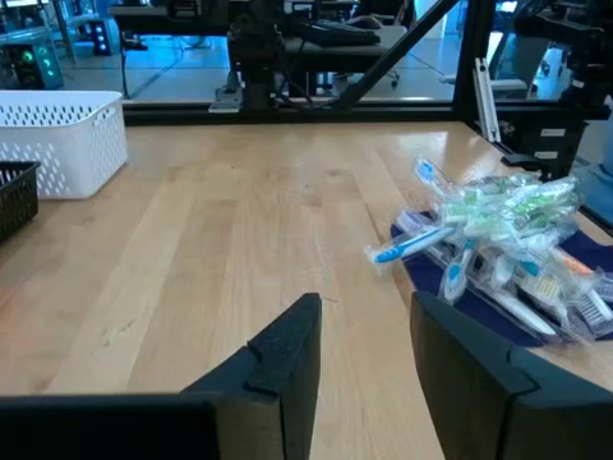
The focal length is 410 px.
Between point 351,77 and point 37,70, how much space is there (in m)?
4.24

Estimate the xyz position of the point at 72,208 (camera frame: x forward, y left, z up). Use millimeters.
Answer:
(451, 250, 22)

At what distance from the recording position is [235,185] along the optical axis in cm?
49.8

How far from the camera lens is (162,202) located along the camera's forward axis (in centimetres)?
46.2

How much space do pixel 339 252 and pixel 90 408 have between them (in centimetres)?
34.2

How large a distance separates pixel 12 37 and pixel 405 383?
5.11 m

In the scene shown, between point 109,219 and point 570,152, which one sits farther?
point 570,152

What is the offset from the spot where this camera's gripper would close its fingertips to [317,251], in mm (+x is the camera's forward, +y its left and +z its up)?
(268, 5, 1)

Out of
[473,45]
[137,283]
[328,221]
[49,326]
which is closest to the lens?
[49,326]

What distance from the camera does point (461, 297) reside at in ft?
1.01

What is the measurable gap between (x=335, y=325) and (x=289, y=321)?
216 mm

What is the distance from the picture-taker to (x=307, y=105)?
0.73m

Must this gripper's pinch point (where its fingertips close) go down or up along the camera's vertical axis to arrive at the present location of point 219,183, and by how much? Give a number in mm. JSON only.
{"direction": "up", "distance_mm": 76}

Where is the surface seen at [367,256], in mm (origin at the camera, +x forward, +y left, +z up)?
(369, -55, -24)

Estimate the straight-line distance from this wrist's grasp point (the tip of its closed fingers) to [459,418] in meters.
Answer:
0.04

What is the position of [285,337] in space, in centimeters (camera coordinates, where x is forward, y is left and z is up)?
(7.8, 0.4, -2.0)

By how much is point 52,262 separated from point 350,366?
27.4 cm

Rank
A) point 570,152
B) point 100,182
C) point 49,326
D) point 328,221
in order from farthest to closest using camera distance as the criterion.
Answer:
point 570,152, point 100,182, point 328,221, point 49,326

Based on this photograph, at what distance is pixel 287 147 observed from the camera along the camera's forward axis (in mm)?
611

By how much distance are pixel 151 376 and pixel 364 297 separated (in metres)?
0.16

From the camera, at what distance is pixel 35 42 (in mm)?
4134

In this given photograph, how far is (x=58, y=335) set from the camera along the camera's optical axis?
0.29 m

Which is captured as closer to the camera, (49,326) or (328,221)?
(49,326)

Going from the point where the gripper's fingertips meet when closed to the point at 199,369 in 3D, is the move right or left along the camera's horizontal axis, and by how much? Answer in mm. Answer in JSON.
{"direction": "left", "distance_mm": 82}

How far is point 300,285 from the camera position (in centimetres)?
33.5

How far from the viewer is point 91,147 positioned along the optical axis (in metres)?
0.46

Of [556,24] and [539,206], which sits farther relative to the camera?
[556,24]
